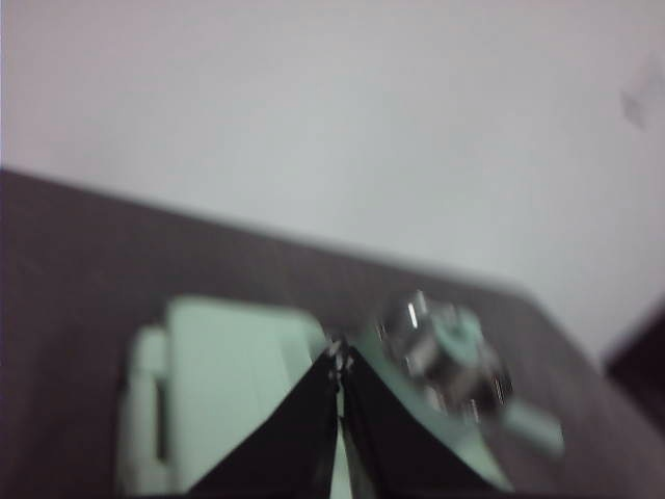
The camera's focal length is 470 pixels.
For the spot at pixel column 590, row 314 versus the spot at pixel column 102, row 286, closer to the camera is the spot at pixel column 102, row 286.
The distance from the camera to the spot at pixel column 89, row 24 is 56.1 cm.
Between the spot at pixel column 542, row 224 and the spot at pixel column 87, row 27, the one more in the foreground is the spot at pixel column 87, row 27.
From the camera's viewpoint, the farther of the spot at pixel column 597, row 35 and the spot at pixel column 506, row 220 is the spot at pixel column 506, row 220.
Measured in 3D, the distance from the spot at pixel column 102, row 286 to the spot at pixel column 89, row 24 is 31.1 cm.
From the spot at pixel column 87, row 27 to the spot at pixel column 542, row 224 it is 90.7 cm.
